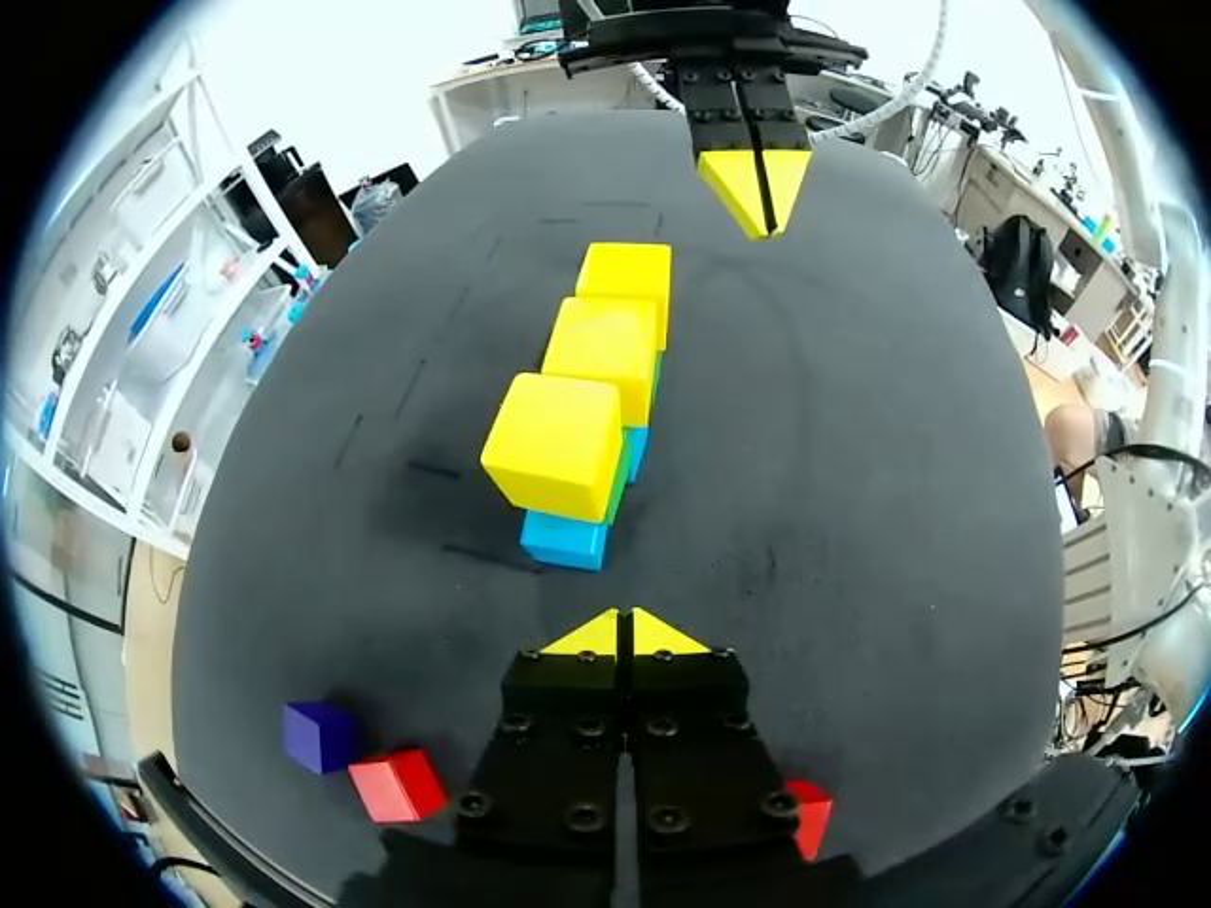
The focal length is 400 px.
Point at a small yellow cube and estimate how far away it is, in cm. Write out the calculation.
Pixel: (602, 339)
Edges: (545, 354), (654, 366)
Apparent size = sqrt((654 - 545)^2 + (366 - 354)^2) = 110 px
Physical size: about 3.2 cm
Depth = focal length * physical size / apparent size = 400 * 3.2 / 110 = 11.6 cm
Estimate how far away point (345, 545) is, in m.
0.182
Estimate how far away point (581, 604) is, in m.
0.166
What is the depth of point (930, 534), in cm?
16.3
